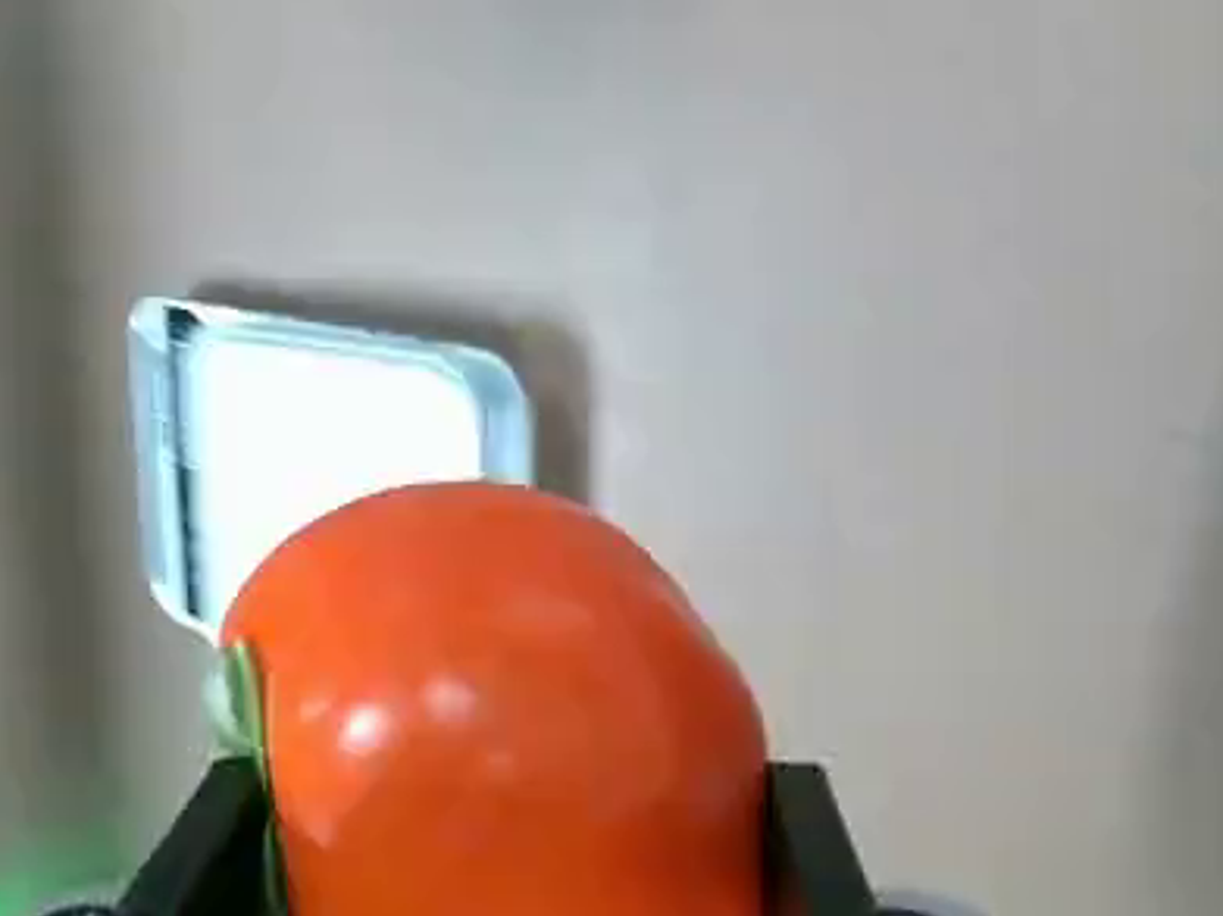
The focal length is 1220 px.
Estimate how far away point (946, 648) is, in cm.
37.0
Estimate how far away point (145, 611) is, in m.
0.581
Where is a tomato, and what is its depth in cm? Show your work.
Position in the image: (514, 739)
Edges: (281, 838), (761, 768)
Size in pixels = √((761 − 281)² + (838 − 768)²) = 485 px
Real size ≈ 5.4 cm
Distance = focal length × real size ÷ size in pixels = 1220 × 5.4 ÷ 485 = 13.6 cm
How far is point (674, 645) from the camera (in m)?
0.139
